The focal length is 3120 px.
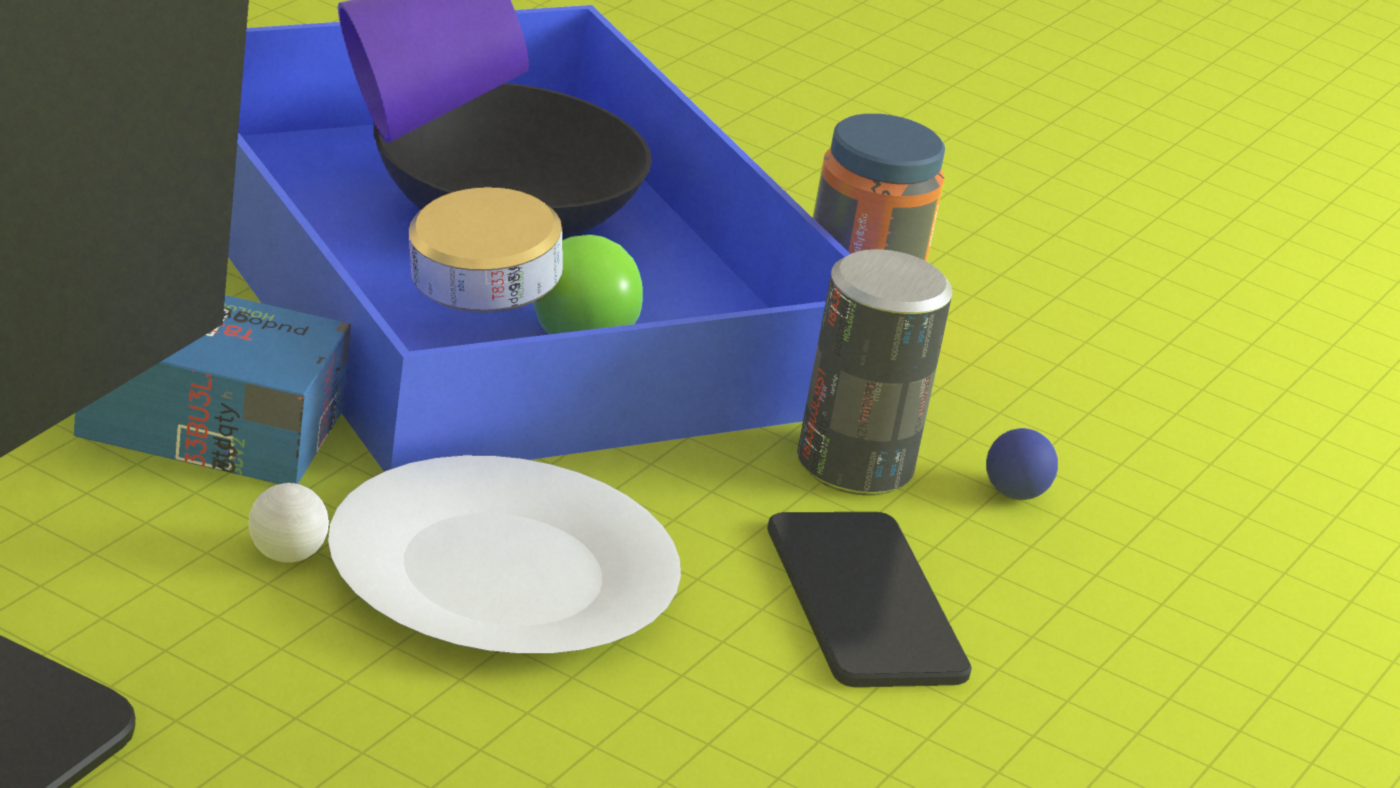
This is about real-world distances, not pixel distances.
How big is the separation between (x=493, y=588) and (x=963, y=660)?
0.24 meters

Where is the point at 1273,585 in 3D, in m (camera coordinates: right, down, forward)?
(0.311, 0.104, 1.694)

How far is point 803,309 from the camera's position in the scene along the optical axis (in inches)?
68.05

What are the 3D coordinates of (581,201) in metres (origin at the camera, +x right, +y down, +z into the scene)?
(-0.074, -0.120, 1.944)

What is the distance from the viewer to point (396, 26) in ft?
6.01

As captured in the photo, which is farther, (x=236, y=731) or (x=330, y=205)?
(x=330, y=205)

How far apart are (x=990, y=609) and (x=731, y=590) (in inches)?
5.42

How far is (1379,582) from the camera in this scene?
171.3 centimetres

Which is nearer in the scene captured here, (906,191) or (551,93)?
(906,191)

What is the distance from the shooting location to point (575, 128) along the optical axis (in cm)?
197.2

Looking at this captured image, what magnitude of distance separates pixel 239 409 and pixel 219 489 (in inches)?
1.71

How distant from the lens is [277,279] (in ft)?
5.81

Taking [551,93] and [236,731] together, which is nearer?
[236,731]

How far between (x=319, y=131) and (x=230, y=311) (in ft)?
1.14

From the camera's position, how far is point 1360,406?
1.89 meters

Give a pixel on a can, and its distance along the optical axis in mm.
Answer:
(485, 250), 1715 mm

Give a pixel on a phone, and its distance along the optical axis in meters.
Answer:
(868,600), 1.607 meters

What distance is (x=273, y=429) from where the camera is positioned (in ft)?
5.31

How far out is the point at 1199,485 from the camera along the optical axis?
1.77 metres
